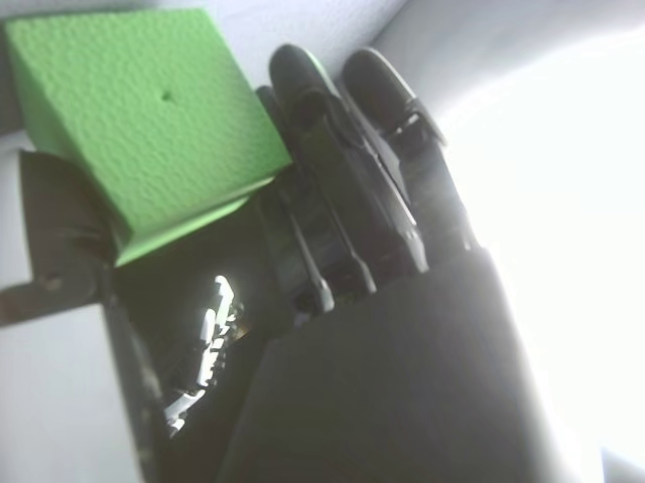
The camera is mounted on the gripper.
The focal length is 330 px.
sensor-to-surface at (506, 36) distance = 10.4 in
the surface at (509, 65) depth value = 10.9 in
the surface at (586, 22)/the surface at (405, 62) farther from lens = the surface at (405, 62)
